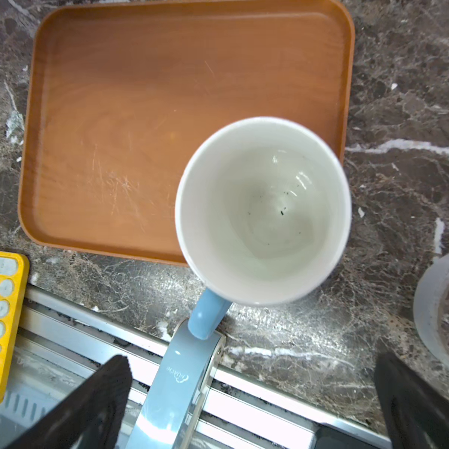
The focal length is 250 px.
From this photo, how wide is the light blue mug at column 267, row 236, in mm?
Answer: Approximately 81mm.
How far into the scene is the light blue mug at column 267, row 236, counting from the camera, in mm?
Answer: Approximately 216mm.
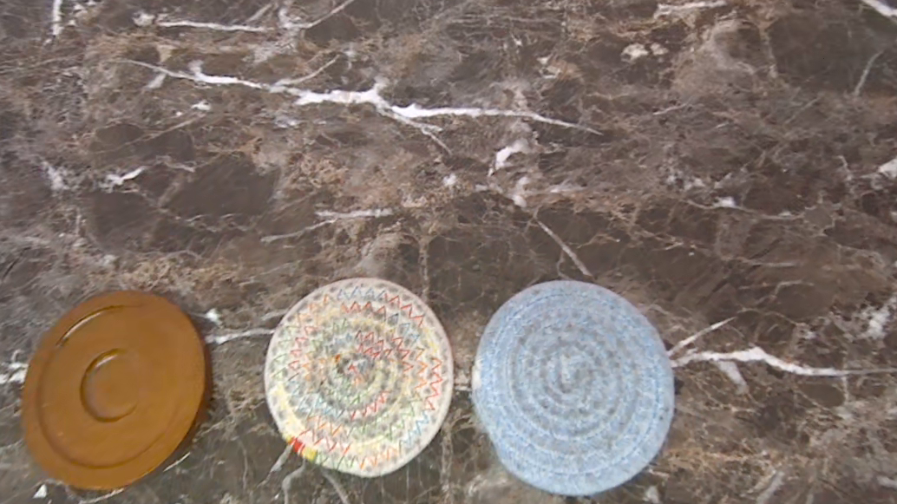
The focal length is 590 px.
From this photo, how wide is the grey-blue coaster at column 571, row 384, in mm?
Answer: Approximately 104mm.
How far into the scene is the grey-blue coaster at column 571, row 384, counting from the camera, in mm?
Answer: Approximately 311mm.
